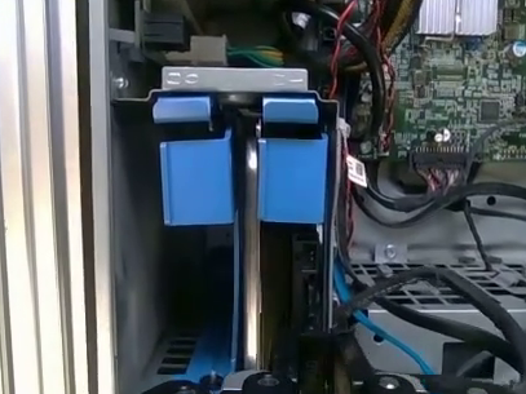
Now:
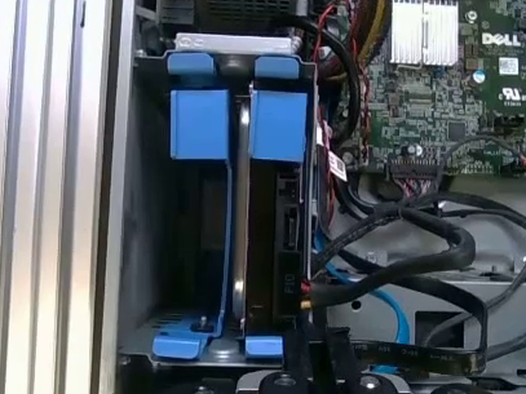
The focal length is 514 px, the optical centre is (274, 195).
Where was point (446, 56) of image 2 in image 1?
[482, 23]
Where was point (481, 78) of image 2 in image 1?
[522, 50]
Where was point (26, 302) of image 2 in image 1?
[25, 306]
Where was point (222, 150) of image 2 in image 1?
[226, 212]
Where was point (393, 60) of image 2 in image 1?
[421, 30]
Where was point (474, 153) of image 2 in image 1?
[509, 136]
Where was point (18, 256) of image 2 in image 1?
[11, 258]
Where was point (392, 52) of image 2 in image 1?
[419, 21]
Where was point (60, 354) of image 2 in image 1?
[65, 357]
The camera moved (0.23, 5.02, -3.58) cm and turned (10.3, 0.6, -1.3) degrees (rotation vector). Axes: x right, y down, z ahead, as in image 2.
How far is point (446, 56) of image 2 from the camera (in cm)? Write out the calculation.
In image 1: (482, 23)
Lens distortion: small
Corrected for the turn = (482, 23) rotated by (-10.3, -0.6, 1.3) degrees = (470, 126)
Shift in y = 126 - 56 = 70 px
Pixels from centre = 126 - 195 = -69 px
Depth = (focal length * move down - pixels from centre * move ahead) / shift = (514 * 5.02 - (-69) * (-3.58)) / 70 = (2580.28 - 247.02) / 70 = 2333.26 / 70 = 33.3 cm
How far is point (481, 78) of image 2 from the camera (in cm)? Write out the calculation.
In image 1: (522, 50)
Lens distortion: small
Corrected for the turn = (522, 50) rotated by (-10.3, -0.6, 1.3) degrees = (510, 152)
Shift in y = 152 - 78 = 74 px
Pixels from centre = 152 - 195 = -43 px
Depth = (focal length * move down - pixels from centre * move ahead) / shift = (514 * 5.02 - (-43) * (-3.58)) / 74 = (2580.28 - 153.94) / 74 = 2426.34 / 74 = 32.8 cm
